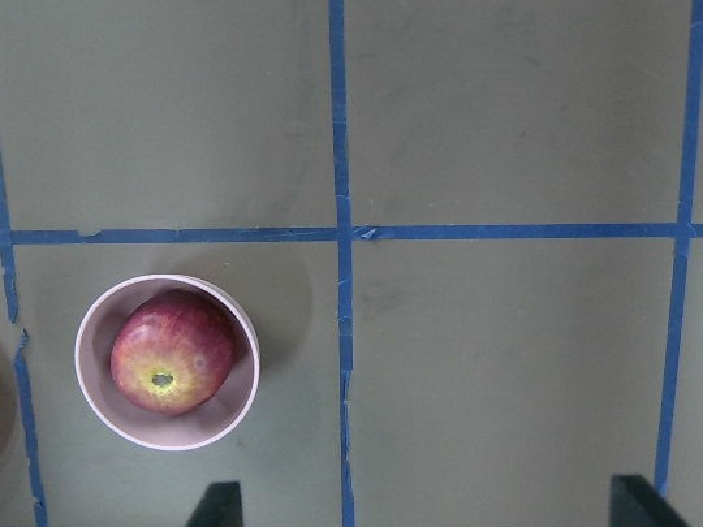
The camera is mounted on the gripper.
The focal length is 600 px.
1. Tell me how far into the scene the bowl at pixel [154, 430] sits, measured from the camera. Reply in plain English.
It's about 40.8 cm away.
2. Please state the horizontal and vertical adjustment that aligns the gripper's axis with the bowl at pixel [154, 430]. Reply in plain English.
The gripper should go 16.5 cm to the left and 7.2 cm down.
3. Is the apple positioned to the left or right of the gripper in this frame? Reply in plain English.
My answer: left.
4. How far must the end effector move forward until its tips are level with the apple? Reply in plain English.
The apple: 20.9 cm.
